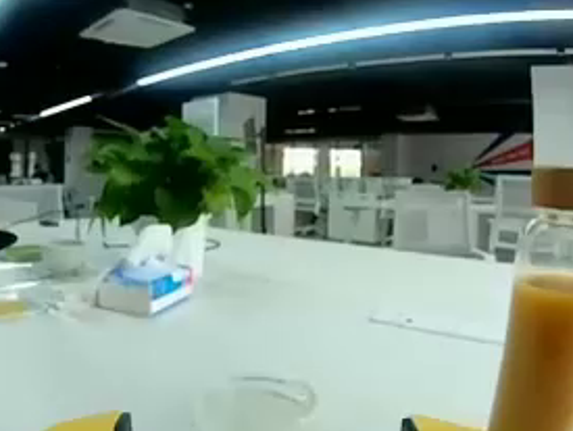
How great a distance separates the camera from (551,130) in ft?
14.027

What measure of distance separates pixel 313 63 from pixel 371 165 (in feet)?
4.541

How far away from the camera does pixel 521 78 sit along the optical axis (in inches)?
182.57

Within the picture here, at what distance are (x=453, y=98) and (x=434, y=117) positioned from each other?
334 mm

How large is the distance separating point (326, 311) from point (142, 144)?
43.4cm

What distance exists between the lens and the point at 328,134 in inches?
207.42

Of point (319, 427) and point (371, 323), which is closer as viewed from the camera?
point (319, 427)

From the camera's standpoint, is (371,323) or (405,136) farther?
(405,136)

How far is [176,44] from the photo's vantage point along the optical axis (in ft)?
15.427

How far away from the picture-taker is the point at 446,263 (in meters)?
1.017

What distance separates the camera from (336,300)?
2.406ft

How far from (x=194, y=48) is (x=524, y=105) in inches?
156.57

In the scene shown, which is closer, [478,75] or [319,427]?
[319,427]

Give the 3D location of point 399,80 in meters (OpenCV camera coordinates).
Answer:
(1.350, -1.612, 4.995)

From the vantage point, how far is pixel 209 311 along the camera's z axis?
2.167 ft

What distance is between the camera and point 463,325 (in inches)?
23.04

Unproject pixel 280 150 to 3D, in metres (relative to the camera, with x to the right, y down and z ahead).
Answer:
(-0.075, -0.797, 5.425)
